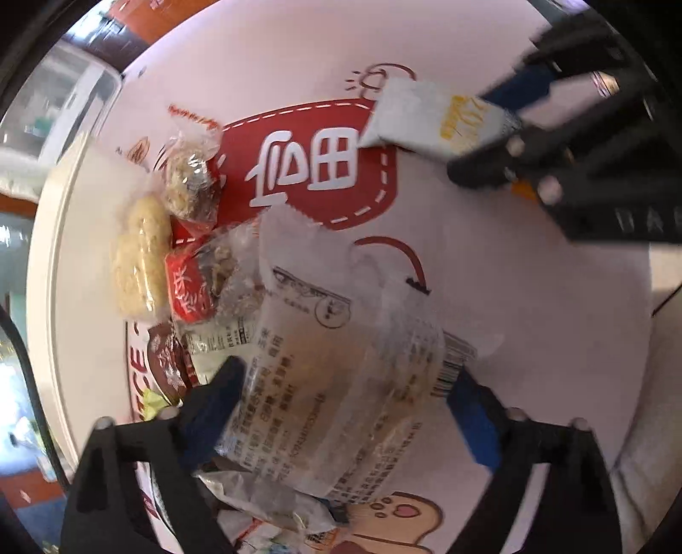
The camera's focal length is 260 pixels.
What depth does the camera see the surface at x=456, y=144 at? 9.7 centimetres
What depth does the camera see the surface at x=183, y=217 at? 14.1 centimetres
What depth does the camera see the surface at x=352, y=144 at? 13.1 centimetres
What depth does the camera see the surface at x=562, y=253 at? 10.0 centimetres
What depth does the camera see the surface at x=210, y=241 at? 11.8 centimetres
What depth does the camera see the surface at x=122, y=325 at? 17.1 centimetres
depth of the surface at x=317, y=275 8.2 centimetres
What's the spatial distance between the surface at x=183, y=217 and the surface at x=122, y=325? 12.4 centimetres
